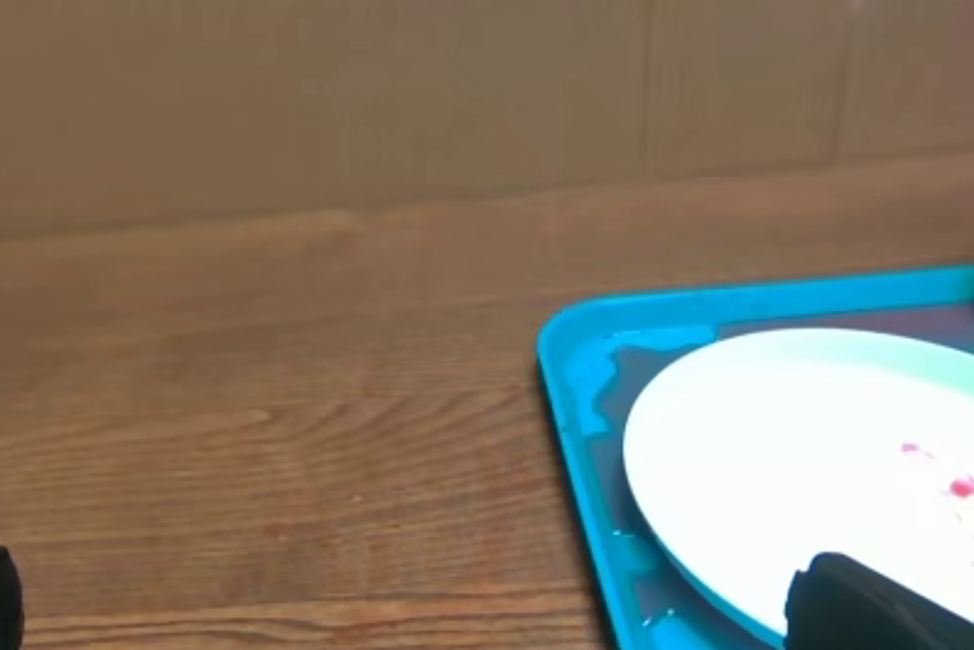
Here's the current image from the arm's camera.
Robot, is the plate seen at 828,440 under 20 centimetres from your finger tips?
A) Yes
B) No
B) No

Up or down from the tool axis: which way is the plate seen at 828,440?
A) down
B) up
A) down

